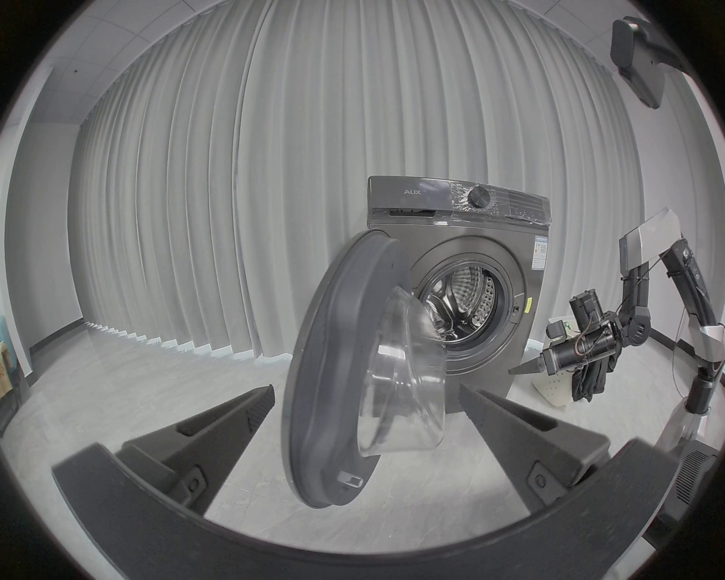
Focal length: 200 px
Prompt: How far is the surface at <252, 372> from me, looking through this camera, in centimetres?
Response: 97.3 cm

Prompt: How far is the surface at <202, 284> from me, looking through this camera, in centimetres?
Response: 98.2 cm

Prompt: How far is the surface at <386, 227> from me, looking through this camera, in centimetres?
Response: 49.3 cm

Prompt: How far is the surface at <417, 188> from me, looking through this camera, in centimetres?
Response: 46.2 cm

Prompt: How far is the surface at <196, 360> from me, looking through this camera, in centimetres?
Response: 101.5 cm

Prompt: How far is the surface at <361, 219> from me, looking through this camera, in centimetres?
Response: 93.4 cm

